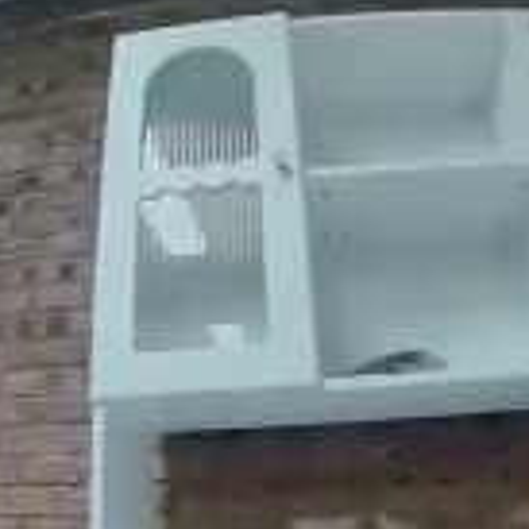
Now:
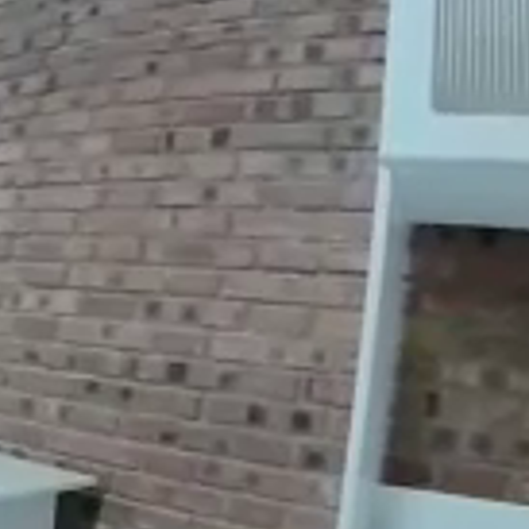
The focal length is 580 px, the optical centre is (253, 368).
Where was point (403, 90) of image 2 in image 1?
[109, 332]
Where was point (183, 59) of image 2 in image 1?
out of view
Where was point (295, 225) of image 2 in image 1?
[56, 440]
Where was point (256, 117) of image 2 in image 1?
[17, 337]
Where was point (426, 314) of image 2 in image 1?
[185, 514]
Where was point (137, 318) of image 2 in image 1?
out of view
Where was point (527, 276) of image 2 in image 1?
[272, 467]
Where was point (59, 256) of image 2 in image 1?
out of view
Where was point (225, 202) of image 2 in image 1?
out of view
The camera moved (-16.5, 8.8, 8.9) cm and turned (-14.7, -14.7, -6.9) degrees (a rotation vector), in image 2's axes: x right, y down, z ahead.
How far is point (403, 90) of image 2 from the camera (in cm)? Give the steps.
Match in image 1: (109, 332)
Lens distortion: too large to triangulate
Estimated depth ≈ 67.6 cm
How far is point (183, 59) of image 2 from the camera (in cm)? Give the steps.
Match in image 1: out of view, so can't triangulate
Estimated depth ≈ 116.4 cm
